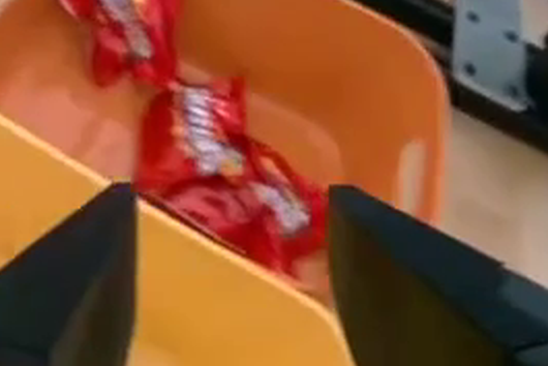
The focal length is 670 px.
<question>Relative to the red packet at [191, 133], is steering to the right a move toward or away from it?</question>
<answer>away from</answer>
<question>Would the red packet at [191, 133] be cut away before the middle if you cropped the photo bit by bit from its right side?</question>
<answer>no</answer>
